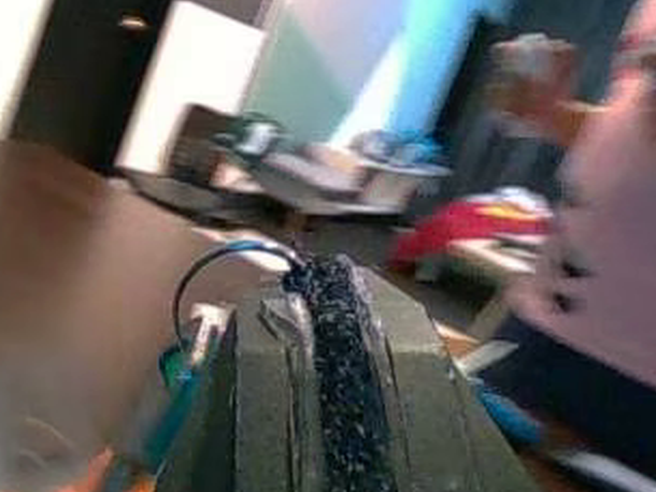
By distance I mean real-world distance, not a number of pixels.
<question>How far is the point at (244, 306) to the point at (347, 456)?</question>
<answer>2.4 centimeters.</answer>
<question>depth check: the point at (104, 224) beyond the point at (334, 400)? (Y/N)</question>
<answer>Y.</answer>
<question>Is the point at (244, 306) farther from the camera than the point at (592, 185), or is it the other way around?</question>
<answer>The point at (592, 185).</answer>
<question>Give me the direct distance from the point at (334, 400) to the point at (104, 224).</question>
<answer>99.2 centimeters.</answer>
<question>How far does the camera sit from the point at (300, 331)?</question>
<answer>9.1 centimeters.</answer>
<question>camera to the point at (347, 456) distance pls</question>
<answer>7.6 centimeters.</answer>
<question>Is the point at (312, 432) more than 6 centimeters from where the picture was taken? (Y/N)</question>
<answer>Y.</answer>
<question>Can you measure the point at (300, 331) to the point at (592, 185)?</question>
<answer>95.8 centimeters.</answer>
